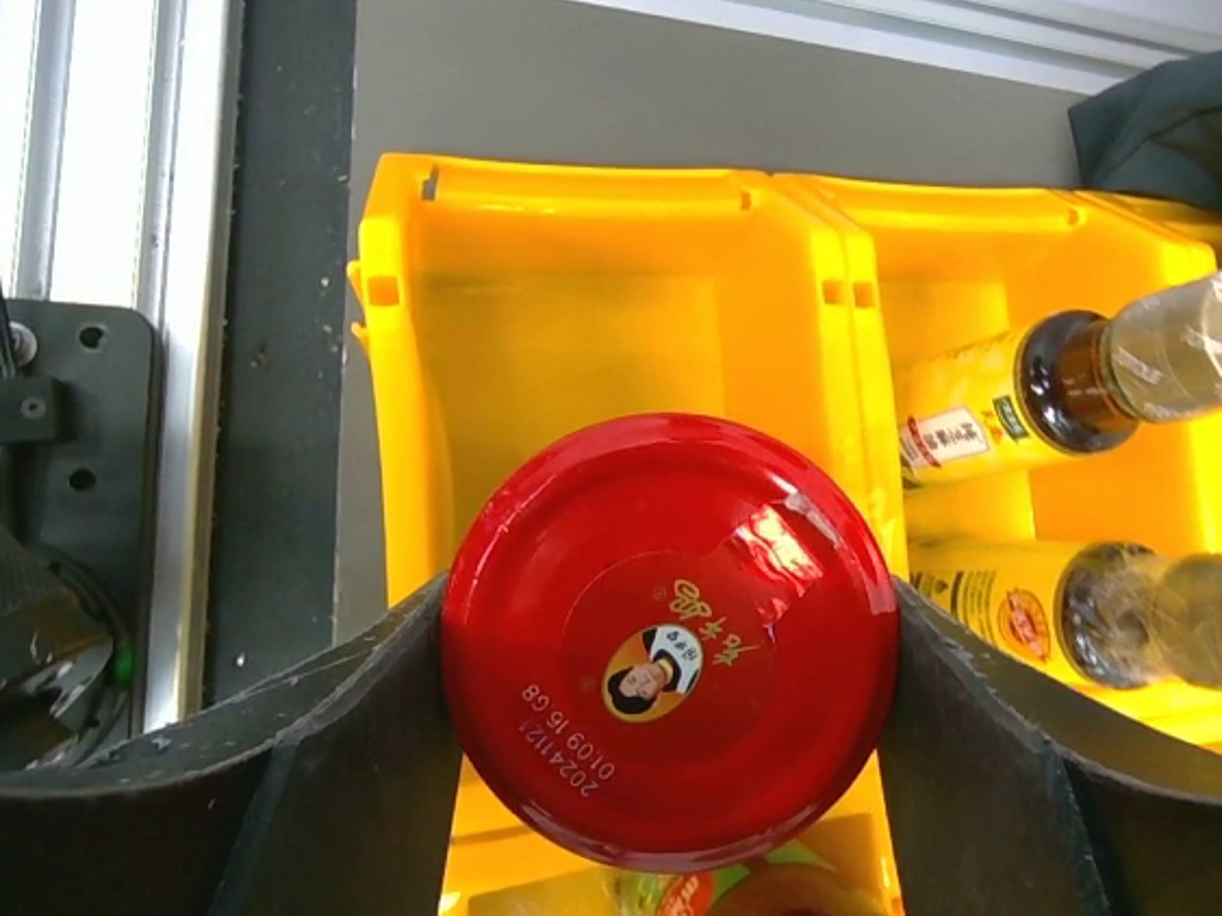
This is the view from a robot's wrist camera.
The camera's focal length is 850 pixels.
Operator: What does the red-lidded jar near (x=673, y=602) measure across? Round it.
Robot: 6 centimetres
